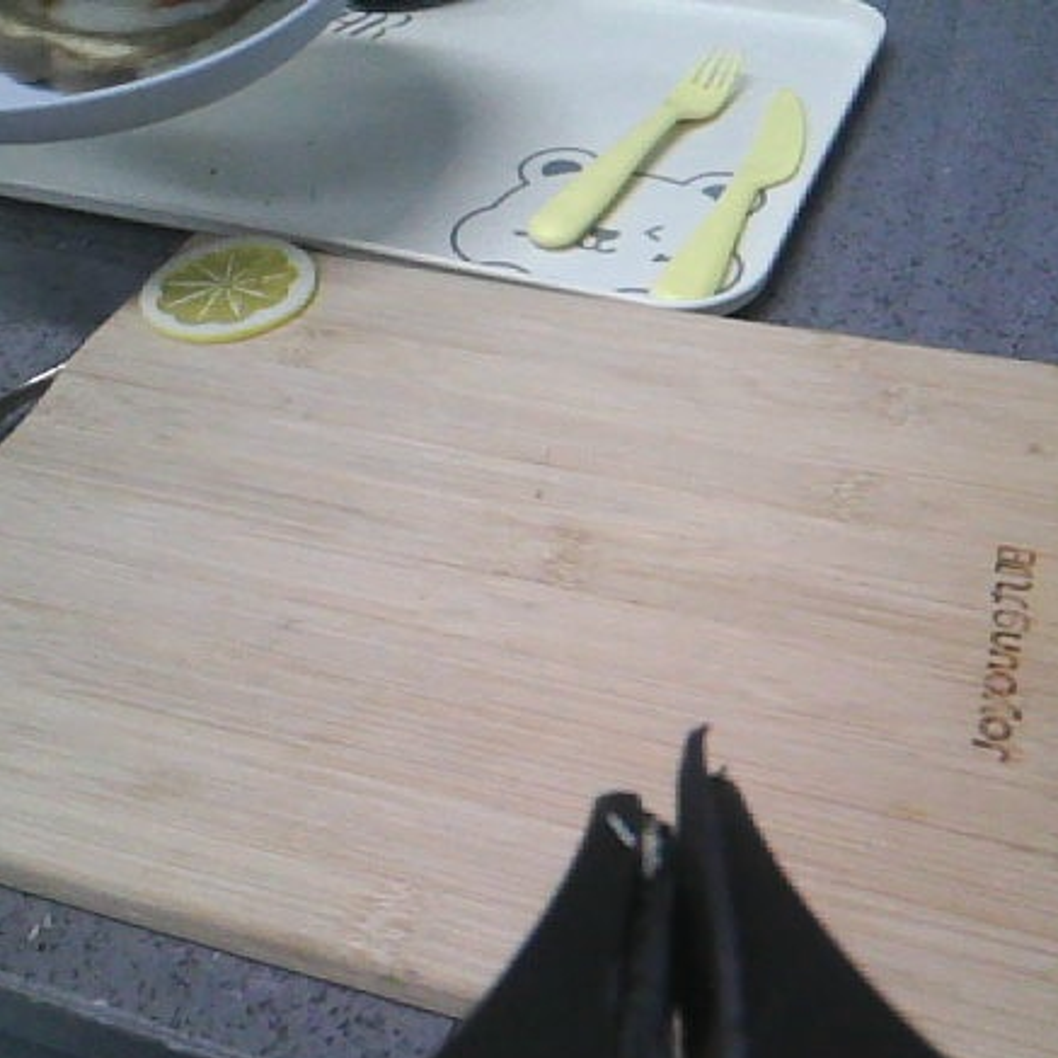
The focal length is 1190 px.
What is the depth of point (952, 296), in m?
0.437
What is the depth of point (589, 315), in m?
0.404
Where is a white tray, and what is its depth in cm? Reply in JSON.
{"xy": [410, 139], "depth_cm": 51.6}
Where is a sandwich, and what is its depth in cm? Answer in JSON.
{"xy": [71, 47], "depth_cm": 40.4}
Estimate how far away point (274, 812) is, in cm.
27.6
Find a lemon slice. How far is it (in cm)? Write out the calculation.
Location: (228, 289)
Edge pixels: (142, 301), (315, 277)
Span in the image = sqrt((315 - 142)^2 + (301 - 277)^2) = 175 px
True span: about 5.8 cm
Distance from the camera = focal length * true span / span in the image = 1190 * 5.8 / 175 = 39.4 cm
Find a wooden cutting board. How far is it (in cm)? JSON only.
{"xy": [282, 647], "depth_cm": 30.9}
